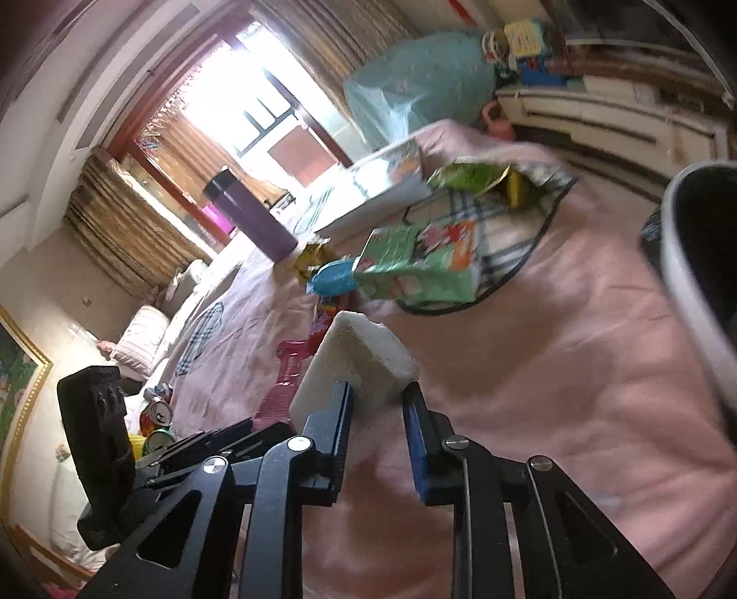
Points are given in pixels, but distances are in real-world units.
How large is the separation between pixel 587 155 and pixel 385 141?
4.504 feet

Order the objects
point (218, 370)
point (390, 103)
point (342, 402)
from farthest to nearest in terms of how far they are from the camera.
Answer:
point (390, 103) → point (218, 370) → point (342, 402)

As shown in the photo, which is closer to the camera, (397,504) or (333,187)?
(397,504)

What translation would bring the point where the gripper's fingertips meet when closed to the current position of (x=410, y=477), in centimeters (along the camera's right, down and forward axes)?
(1.8, 4.8, 0.1)

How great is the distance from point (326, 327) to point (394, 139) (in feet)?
5.754

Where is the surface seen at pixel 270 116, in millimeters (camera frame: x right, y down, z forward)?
(-1331, -2561, 2790)

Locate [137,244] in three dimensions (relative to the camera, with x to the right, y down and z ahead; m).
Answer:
(-2.231, -0.675, 1.902)

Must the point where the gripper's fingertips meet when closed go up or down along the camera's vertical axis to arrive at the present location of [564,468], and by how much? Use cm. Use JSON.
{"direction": "down", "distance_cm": 2.9}

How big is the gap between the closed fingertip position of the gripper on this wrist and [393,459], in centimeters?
4.6

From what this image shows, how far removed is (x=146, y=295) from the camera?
86.09 inches

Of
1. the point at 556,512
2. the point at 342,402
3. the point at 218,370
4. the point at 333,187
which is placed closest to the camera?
the point at 556,512

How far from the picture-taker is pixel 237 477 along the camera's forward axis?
0.220ft

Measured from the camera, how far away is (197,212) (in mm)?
2110

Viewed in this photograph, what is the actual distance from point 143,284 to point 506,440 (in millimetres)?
3167

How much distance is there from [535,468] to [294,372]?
18.7 centimetres

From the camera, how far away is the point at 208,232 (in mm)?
2248

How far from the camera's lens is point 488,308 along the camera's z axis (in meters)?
0.167

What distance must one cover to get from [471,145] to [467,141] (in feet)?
0.078

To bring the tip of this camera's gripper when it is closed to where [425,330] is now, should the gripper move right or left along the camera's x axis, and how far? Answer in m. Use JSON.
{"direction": "right", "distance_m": 0.033}

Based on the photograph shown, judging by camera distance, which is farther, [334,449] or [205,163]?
[205,163]

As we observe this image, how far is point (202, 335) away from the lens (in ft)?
1.690

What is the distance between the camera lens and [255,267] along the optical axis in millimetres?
563

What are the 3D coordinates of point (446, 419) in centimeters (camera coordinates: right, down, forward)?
(2.5, 3.6, 9.3)

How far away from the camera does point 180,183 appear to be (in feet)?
8.861

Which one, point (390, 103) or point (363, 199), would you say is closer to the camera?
point (363, 199)

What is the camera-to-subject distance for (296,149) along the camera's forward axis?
3.035m

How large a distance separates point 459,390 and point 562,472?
0.087 m
